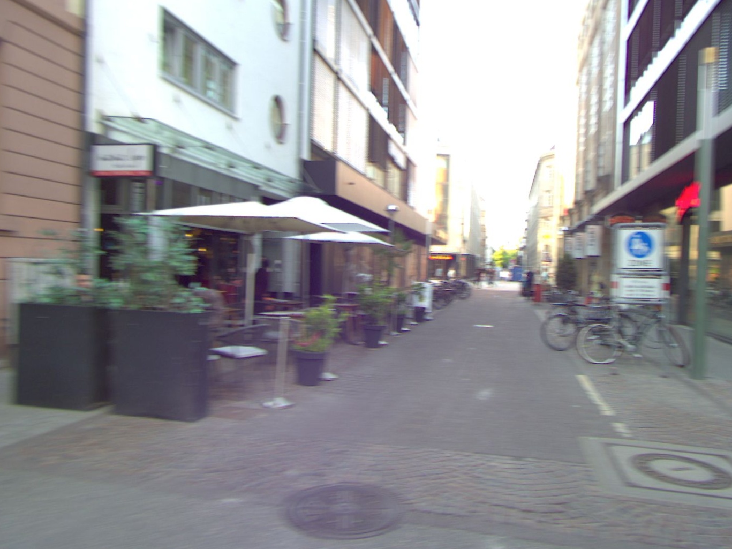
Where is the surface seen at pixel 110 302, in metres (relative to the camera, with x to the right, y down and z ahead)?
(-2.54, 0.27, 5.37)

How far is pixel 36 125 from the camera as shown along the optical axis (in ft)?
24.7

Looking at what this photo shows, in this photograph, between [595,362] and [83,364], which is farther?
[595,362]

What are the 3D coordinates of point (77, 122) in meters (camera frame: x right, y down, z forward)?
(-4.37, -2.21, 8.22)

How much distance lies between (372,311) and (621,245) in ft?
14.9

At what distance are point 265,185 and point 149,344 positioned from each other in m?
9.86

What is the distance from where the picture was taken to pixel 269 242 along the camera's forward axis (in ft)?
54.6

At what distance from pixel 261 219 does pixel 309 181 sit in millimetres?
7034

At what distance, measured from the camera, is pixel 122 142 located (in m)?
8.17

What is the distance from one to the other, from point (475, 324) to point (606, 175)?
47.9ft

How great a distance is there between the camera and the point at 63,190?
798 cm

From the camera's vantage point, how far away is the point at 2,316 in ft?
23.4

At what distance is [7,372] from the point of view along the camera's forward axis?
6723 millimetres

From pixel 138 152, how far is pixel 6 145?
1.61 meters

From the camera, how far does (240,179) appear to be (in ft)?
43.5

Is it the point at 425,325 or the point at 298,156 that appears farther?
the point at 298,156

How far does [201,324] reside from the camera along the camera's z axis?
5067 millimetres

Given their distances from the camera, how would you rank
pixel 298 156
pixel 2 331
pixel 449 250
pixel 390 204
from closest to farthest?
pixel 2 331 < pixel 298 156 < pixel 390 204 < pixel 449 250

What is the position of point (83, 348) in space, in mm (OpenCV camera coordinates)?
(-2725, 691, 5221)

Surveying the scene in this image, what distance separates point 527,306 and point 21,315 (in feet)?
60.6

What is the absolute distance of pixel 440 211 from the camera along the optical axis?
71.4 metres

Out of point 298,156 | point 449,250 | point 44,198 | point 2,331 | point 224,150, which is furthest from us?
point 449,250
